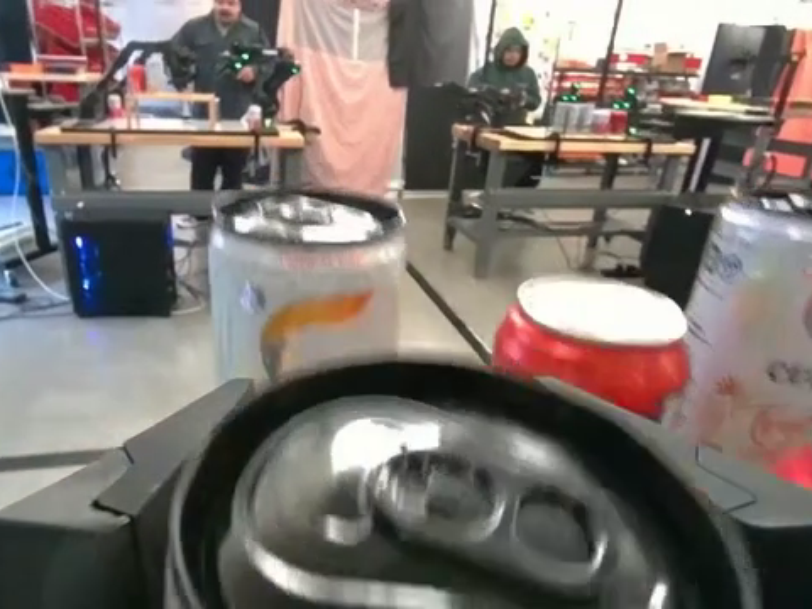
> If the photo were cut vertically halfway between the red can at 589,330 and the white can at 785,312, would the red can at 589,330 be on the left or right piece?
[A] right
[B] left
B
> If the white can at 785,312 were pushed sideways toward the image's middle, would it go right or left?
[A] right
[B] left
B
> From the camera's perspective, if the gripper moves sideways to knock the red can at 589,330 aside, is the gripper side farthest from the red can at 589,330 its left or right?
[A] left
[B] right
A
